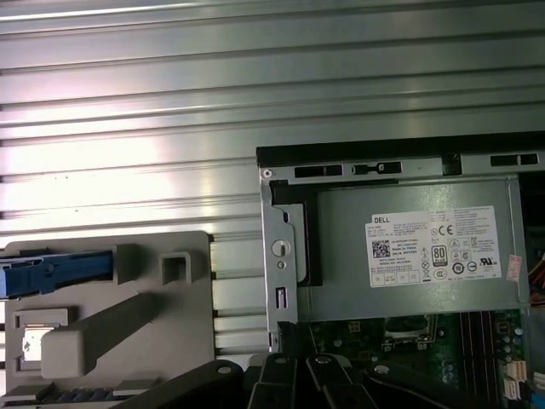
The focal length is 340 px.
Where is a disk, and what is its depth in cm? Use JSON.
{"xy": [56, 270], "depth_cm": 23.6}
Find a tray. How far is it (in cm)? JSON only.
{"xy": [128, 333], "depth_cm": 29.2}
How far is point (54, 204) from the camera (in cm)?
36.1
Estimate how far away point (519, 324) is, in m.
0.330
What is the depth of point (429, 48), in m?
0.366
